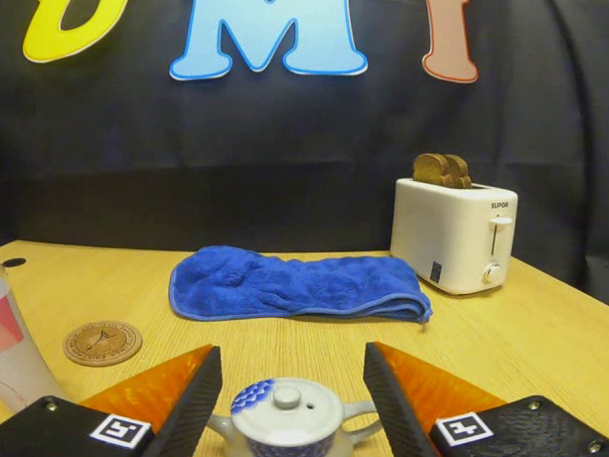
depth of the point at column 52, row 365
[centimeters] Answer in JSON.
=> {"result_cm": 21.3}
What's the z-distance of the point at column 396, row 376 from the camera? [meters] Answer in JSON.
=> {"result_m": 0.110}
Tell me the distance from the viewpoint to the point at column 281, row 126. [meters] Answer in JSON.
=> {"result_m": 0.519}
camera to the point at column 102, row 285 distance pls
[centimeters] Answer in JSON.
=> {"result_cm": 40.8}
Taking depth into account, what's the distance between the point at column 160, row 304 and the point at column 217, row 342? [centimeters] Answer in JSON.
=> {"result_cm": 12.0}
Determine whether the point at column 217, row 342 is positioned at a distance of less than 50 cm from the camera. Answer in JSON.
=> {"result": true}
